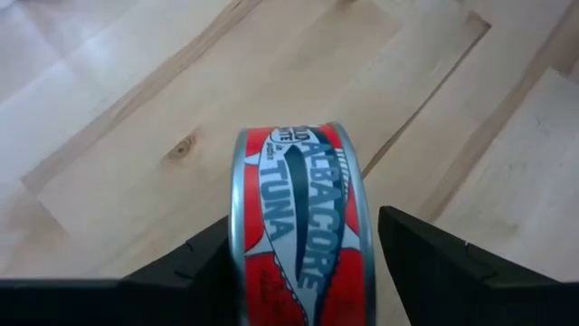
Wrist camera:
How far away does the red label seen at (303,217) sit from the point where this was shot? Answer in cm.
The depth is 7.2 centimeters.
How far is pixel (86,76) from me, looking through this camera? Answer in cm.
The depth is 16.5 centimeters.
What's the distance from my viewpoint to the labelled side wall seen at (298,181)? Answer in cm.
About 7.6 centimeters.
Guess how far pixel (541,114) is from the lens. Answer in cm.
Roughly 17.9 centimeters.
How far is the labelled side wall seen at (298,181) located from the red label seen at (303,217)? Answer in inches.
0.4 inches
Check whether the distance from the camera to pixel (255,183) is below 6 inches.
yes
